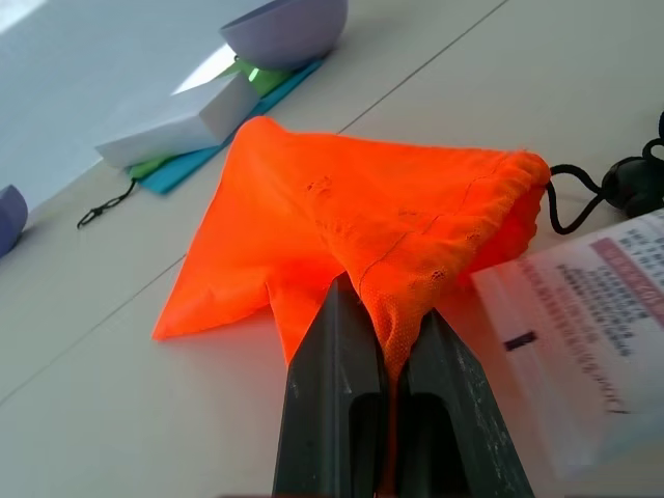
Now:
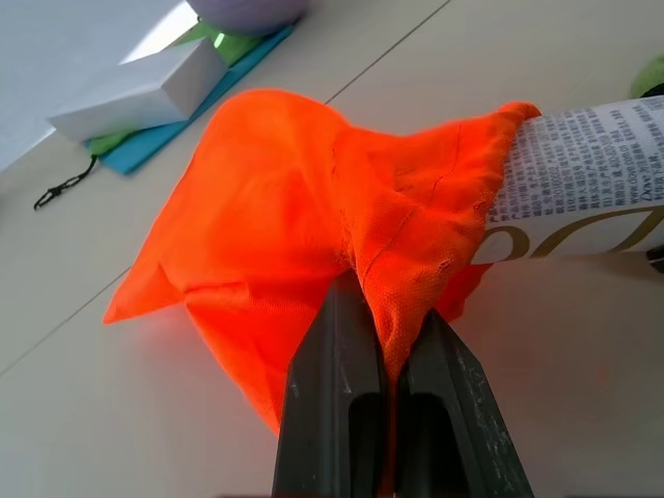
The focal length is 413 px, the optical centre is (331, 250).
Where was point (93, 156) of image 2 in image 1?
[133, 179]
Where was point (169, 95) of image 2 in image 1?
[205, 123]
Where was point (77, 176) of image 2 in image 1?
[117, 198]
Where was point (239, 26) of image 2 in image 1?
[270, 61]
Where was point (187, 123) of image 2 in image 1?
[219, 148]
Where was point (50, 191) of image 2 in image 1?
[92, 211]
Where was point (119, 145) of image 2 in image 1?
[157, 170]
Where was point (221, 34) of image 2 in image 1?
[256, 69]
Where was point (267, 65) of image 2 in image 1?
[296, 95]
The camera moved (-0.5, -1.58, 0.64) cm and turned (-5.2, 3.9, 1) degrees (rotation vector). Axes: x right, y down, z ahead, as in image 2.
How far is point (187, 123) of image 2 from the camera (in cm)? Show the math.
Match in image 1: (219, 148)
Lens distortion: small
With the camera's turn undone = (219, 148) rotated by (5.2, -3.9, -1) degrees = (182, 107)
Shift in y = 107 - 123 = -16 px
Pixels from centre = 107 - 250 = -143 px
Depth = (focal length · move down - pixels from centre · move ahead) / shift = (413 · (-1.58) - (-143) · 0.64) / (-16) = (-652.54 - (-91.52)) / (-16) = -561.02 / (-16) = 35.1 cm
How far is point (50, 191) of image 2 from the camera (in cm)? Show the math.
Match in image 1: (92, 211)
Lens distortion: small
With the camera's turn undone = (92, 211) rotated by (5.2, -3.9, -1) degrees = (48, 175)
Shift in y = 175 - 191 = -16 px
Pixels from centre = 175 - 250 = -75 px
Depth = (focal length · move down - pixels from centre · move ahead) / shift = (413 · (-1.58) - (-75) · 0.64) / (-16) = (-652.54 - (-48)) / (-16) = -604.54 / (-16) = 37.8 cm
